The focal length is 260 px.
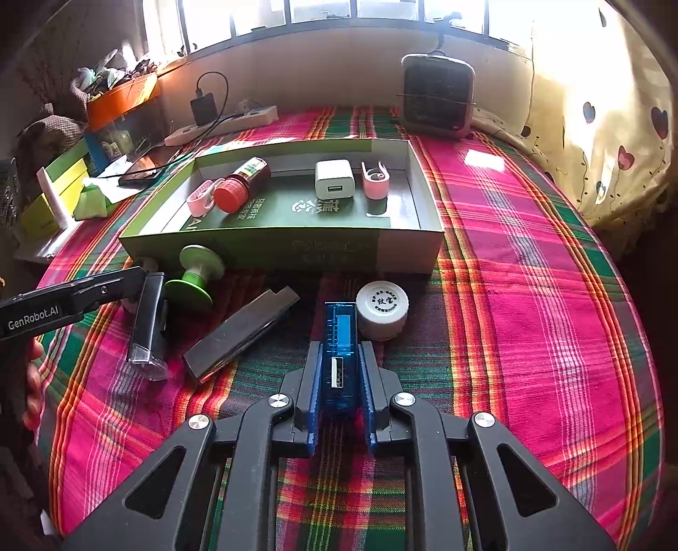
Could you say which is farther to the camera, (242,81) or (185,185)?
(242,81)

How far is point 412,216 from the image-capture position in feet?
0.643

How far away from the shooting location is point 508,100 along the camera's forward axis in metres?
0.366

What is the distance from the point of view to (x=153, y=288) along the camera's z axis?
0.134 meters

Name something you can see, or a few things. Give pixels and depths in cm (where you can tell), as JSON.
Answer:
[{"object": "blue USB tester", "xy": [339, 339], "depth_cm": 11.3}, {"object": "white cap", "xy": [382, 311], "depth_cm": 12.5}, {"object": "dark flat bar", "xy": [237, 334], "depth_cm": 12.9}, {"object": "black clear-ended lighter", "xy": [146, 321]}, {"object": "green box", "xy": [279, 248], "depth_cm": 15.2}, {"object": "white charger", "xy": [334, 180], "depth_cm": 20.3}]

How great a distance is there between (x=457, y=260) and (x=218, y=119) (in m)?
0.525

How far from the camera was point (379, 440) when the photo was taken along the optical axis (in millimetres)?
66

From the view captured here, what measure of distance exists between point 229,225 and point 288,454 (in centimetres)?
18.7

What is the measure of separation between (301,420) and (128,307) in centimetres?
16.4

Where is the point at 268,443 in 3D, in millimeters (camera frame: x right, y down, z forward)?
(-19, 43, 60)

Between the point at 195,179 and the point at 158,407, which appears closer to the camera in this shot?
the point at 158,407

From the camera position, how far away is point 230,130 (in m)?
0.415

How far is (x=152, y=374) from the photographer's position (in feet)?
0.377

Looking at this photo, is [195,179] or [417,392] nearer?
[417,392]

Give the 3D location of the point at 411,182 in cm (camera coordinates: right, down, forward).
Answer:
(6.8, -9.3, 22.0)

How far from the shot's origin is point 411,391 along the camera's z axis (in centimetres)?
11.4

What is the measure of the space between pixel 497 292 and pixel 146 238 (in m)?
0.246

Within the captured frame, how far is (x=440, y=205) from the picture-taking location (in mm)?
208
